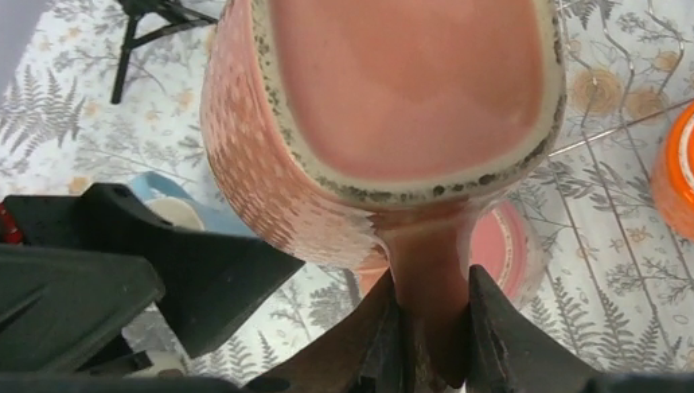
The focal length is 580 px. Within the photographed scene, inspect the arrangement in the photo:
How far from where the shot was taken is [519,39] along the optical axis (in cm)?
8.9

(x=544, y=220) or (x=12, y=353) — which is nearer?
(x=12, y=353)

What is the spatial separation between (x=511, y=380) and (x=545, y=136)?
0.04 meters

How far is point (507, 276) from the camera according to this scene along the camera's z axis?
0.984 feet

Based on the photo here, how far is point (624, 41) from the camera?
1.424ft

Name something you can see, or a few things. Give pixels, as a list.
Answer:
- light blue mug [163,199]

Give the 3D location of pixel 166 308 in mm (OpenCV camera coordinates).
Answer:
(-82, 52, 284)

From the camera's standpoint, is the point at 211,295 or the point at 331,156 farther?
the point at 211,295

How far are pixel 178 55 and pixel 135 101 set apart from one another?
64 mm

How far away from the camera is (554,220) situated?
433 mm

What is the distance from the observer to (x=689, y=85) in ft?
1.34

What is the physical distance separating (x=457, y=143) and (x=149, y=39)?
1.872ft

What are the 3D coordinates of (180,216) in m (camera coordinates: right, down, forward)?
(-0.116, 0.014, 0.439)

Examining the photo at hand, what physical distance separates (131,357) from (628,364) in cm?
32.5

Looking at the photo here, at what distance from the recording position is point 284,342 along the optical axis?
510 mm

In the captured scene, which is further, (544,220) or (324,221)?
(544,220)

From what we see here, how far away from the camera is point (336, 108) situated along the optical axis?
8.6 centimetres

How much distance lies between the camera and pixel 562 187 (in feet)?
1.43
